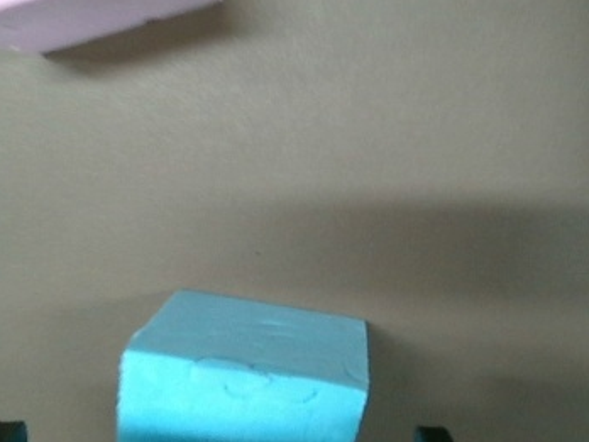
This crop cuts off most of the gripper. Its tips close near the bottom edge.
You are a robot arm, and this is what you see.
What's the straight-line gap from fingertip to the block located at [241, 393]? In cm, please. 1.3 cm.
